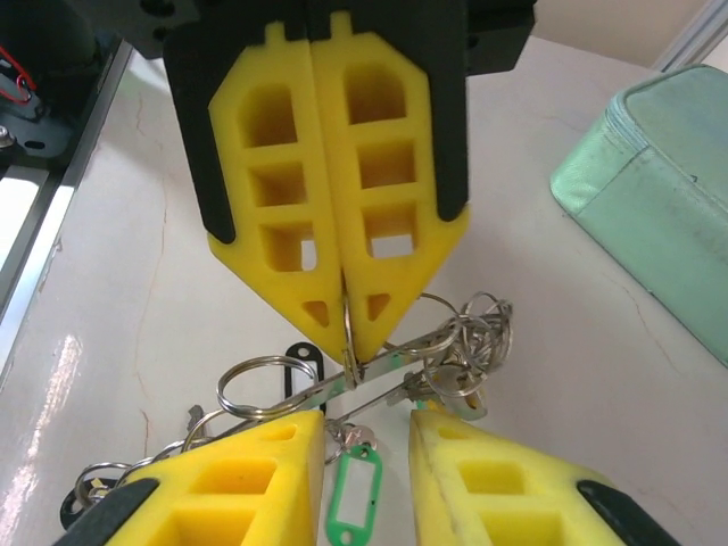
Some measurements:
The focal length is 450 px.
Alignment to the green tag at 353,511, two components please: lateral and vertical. Left 6 millimeters; down 125 millimeters
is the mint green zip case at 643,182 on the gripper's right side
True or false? True
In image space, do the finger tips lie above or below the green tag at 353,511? Above
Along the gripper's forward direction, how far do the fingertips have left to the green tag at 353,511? 69 millimeters
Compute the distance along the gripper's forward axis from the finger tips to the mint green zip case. 265 millimeters
